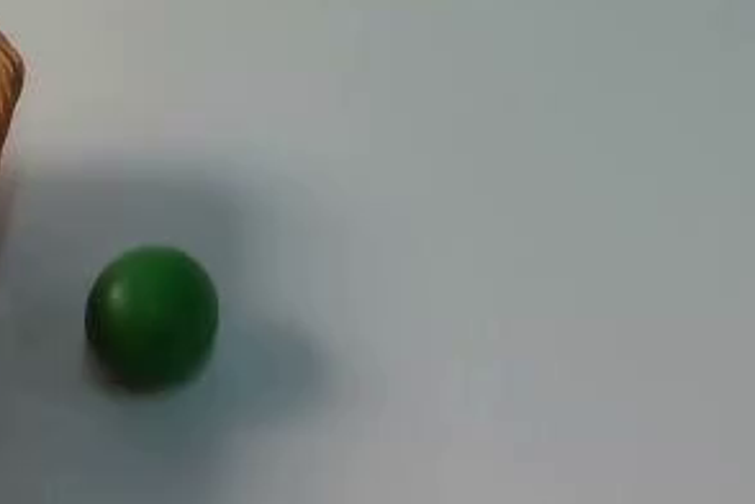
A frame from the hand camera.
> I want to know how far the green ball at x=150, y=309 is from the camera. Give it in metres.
0.501 m.
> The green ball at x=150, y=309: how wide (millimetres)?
42 mm.
